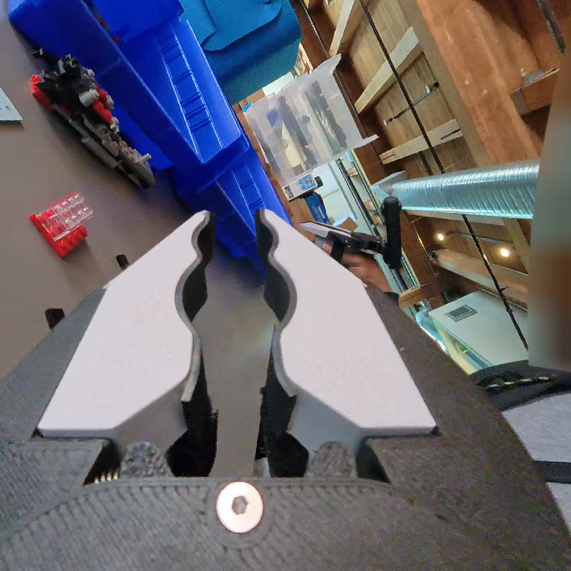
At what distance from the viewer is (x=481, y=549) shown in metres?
0.053

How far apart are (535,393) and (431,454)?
35.0 centimetres

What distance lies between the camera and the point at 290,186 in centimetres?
175.3

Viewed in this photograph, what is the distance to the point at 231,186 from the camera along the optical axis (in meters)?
0.645

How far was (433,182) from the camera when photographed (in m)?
4.547

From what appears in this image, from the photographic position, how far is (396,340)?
0.085 meters

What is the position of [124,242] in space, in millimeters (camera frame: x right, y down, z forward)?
(-114, -31, 248)

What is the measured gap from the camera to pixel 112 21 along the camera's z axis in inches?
17.76

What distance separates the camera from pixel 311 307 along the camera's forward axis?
0.299ft

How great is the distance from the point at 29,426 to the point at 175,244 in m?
0.060

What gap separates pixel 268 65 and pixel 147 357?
2.330ft

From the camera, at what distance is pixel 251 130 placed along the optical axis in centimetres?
171.1

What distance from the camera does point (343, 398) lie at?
2.86 inches

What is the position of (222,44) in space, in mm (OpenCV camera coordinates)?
(-103, -392, 566)

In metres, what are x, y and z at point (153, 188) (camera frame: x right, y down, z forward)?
(-0.134, -0.099, 0.356)
